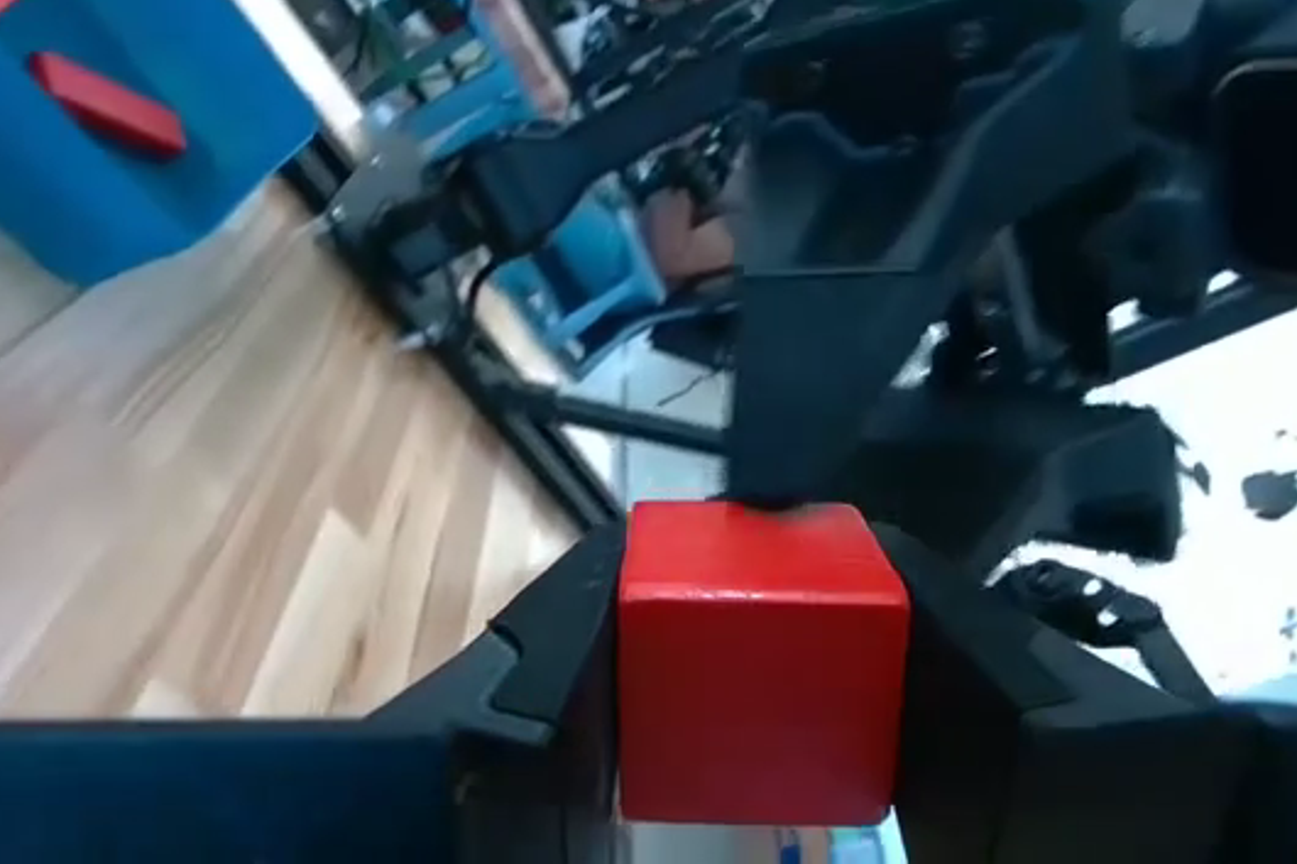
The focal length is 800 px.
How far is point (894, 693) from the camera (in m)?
0.083
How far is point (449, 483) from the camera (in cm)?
58.4
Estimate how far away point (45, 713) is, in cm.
27.8
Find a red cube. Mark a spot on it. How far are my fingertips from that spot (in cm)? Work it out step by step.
Where the fingertips would meet: pixel (744, 569), depth ≈ 11.0 cm
Red cube: pixel (759, 595), depth ≈ 8.3 cm
Ahead = object depth - fingertip depth = 8.3 - 11.0 = -2.7 cm
Right of the fingertips ≈ -0.1 cm
Down from the fingertips ≈ -0.2 cm
Total distance = √(ahead² + right² + down²) = √((-2.7)² + (-0.1)² + (-0.2)²) = 2.7 cm
